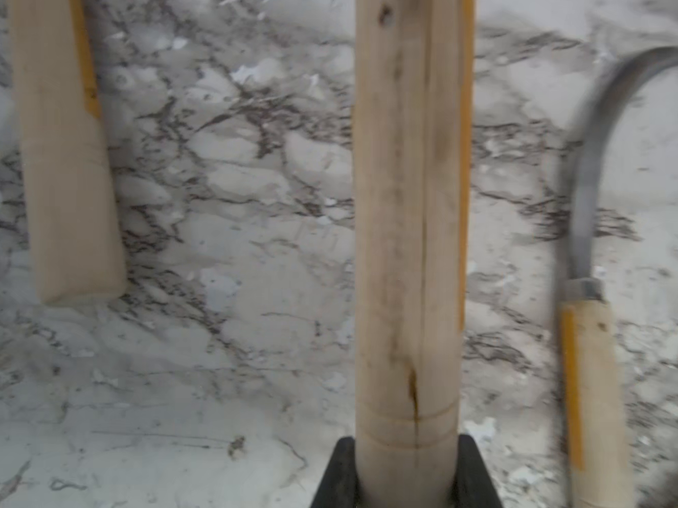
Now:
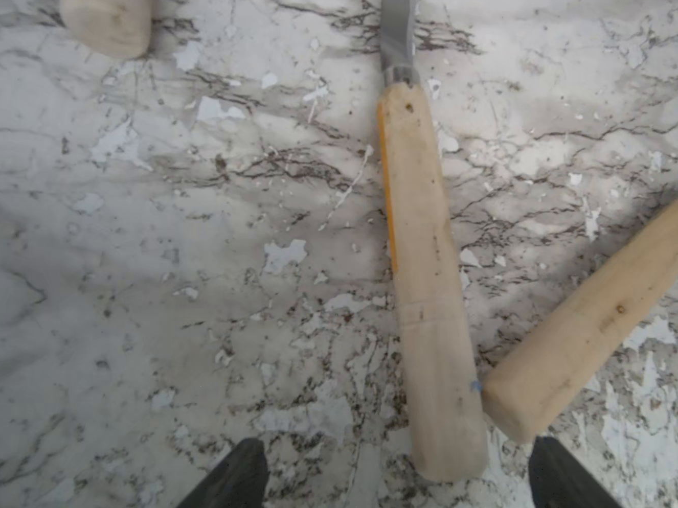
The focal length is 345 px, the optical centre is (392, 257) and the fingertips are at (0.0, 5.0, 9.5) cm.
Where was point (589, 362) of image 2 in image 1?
out of view
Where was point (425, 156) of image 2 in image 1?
[613, 373]
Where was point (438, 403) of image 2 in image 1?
out of view
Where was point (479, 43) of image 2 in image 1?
[638, 230]
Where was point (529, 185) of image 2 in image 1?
[671, 369]
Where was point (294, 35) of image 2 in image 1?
[490, 223]
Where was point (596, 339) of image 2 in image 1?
out of view
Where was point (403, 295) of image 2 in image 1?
[588, 493]
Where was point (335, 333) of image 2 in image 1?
[515, 502]
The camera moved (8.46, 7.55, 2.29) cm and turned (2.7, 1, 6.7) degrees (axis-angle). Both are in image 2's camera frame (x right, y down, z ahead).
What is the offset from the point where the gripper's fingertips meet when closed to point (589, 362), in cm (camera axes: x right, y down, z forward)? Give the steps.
Match in image 1: out of view, so can't triangulate
Depth by eye ~ 11.6 cm
Right of the camera ~ 6.6 cm
Down from the camera ~ 3.3 cm
Offset = (right, down, depth) - fingertips = (6.6, 3.3, 11.6) - (0.0, 5.0, 9.5) = (6.6, -1.7, 2.1) cm
If I closed now, would that point be between the fingertips? no
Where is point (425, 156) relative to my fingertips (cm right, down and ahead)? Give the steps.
Match in image 1: (613, 373)
Lens distortion: small
Corrected for the turn = (613, 373) rotated by (-2.7, -1, -6.7) degrees = (621, 363)
Parallax in y = 363 - 156 = 207 px
Pixels from centre = 363 - 257 = 106 px
Depth = (focal length * move down - pixels from centre * move ahead) / parallax = (345 * 7.55 - 106 * 2.29) / 207 = (2604.75 - 242.74) / 207 = 2362.01 / 207 = 11.4 cm
Right of the camera ~ 1.1 cm
Down from the camera ~ -3.1 cm
Offset = (right, down, depth) - fingertips = (1.1, -3.1, 11.4) - (0.0, 5.0, 9.5) = (1.1, -8.1, 1.9) cm
If I closed now, would that point be between the fingertips? no
